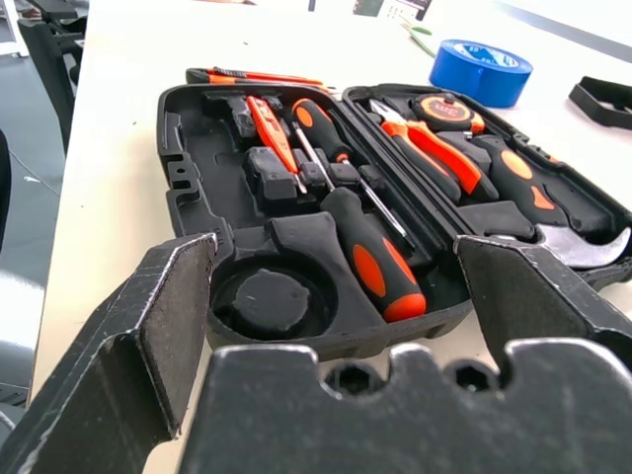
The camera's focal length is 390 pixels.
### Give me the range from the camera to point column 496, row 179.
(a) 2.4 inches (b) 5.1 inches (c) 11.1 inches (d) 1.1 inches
c

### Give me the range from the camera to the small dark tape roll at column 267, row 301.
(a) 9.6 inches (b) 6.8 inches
b

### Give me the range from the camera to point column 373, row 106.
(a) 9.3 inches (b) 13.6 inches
b

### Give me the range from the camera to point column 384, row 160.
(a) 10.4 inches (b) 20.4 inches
a

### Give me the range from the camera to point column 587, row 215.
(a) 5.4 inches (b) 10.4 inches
b

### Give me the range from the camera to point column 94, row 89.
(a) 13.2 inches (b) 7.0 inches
a

